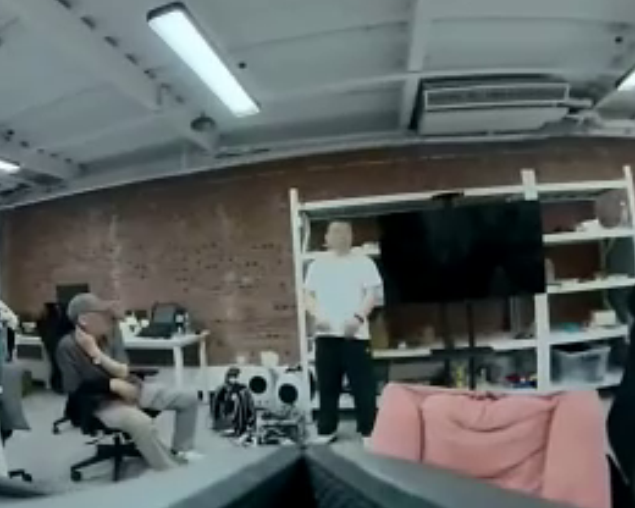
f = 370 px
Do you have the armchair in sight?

yes

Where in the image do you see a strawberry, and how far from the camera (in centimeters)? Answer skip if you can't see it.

skip

